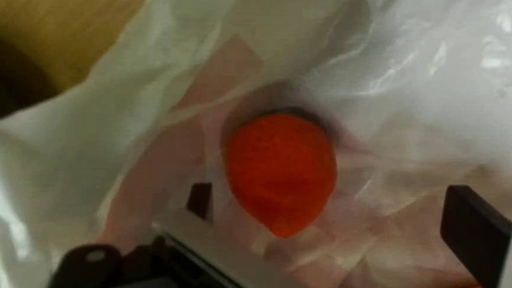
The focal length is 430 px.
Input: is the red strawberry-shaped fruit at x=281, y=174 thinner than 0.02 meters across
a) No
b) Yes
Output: a) No
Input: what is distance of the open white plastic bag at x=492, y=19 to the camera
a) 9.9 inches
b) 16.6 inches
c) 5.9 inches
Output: c) 5.9 inches
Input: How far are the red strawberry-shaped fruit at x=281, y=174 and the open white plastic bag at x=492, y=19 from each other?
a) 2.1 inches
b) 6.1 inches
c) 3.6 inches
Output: c) 3.6 inches
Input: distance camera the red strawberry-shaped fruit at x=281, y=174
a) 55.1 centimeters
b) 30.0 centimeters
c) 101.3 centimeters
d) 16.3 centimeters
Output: d) 16.3 centimeters
